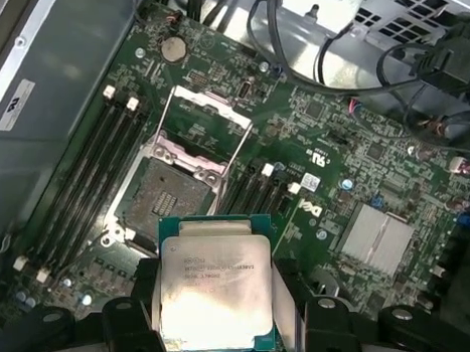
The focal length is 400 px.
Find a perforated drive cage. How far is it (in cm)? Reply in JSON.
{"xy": [400, 12], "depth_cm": 28.8}
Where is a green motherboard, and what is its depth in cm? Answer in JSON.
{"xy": [345, 186], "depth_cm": 30.9}
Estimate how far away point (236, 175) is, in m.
0.318
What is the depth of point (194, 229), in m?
0.162
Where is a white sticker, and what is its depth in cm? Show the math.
Position in the image: (17, 103)
Edges: (2, 131), (28, 80)
Size in the image = √((28 − 2)² + (131 − 80)²) = 57 px
Physical size ≈ 3.1 cm
Depth = focal length × physical size / size in the image = 400 × 3.1 / 57 = 21.8 cm
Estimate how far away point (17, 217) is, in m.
0.305
